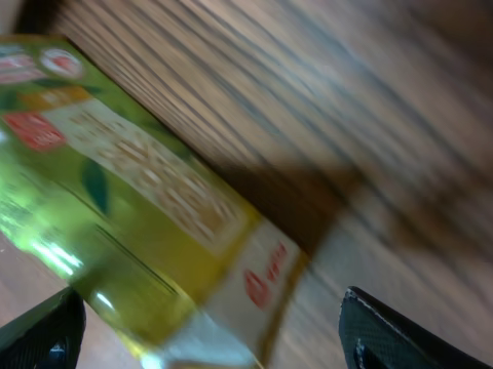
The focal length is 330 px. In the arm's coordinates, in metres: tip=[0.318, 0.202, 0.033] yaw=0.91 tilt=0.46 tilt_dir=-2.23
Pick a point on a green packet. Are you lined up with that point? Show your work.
Green packet: at (93, 189)
Where the gripper would land: (209, 304)
Gap right in the picture ≈ -0.032 m
Gap up in the picture ≈ 0.032 m
Picture right, in the arm's axes = (cos(yaw), sin(yaw)) = (cos(0.91), sin(0.91)) = (0.614, 0.790)
Picture up, in the arm's axes = (-sin(yaw), cos(yaw)) = (-0.790, 0.614)
Move = gap right × picture right + gap up × picture up = -0.032 × (0.614, 0.790) + 0.032 × (-0.790, 0.614) = (-0.045, -0.006) m
Target = tip + move = (0.318, 0.202) + (-0.045, -0.006) = (0.273, 0.196) m
Distance to move = √((-0.045)² + (-0.006)²) = 0.045 m
Lined up (within 0.02 m)? 0.045 ≥ 0.02, so no
